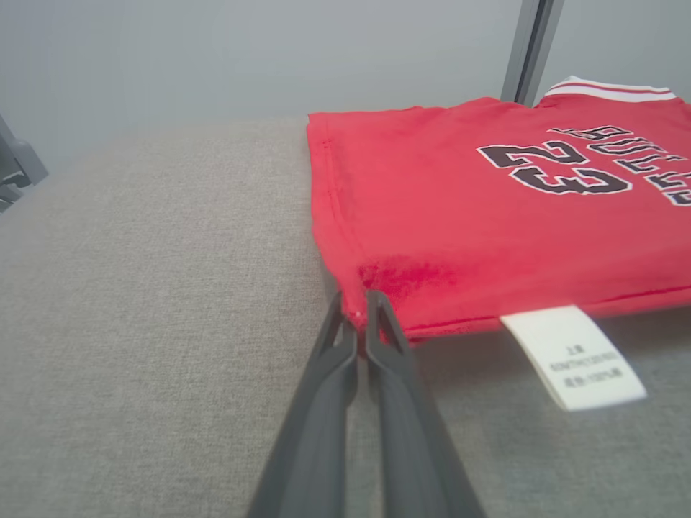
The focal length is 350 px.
what is distance of the surface at (319, 209) to the camera
It's 21.4 centimetres away.

what is distance of the surface at (57, 431) to the camera
It's 14.9 centimetres away.

what is distance of the surface at (101, 255) to the camera
It's 22.5 centimetres away.

